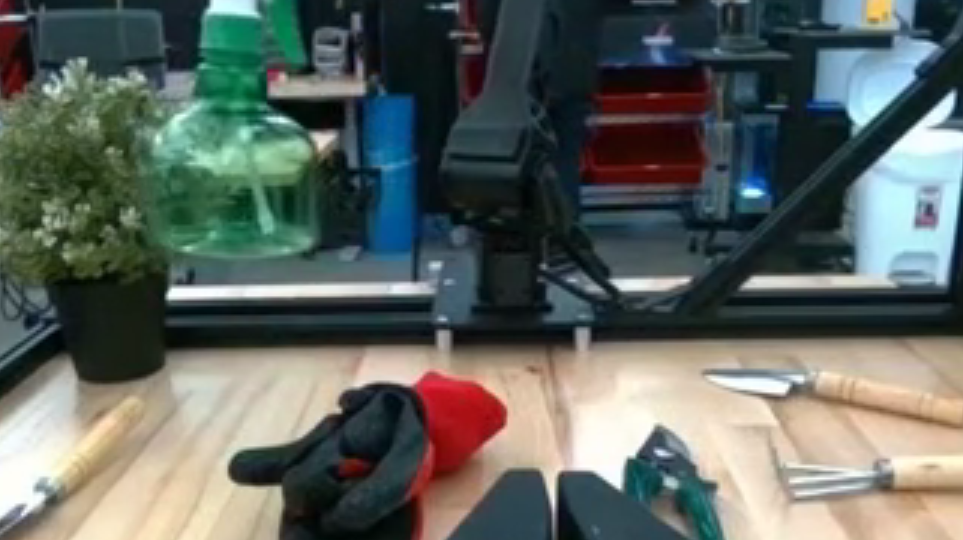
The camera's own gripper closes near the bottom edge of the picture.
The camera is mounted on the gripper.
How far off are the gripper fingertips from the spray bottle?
around 15.2 inches
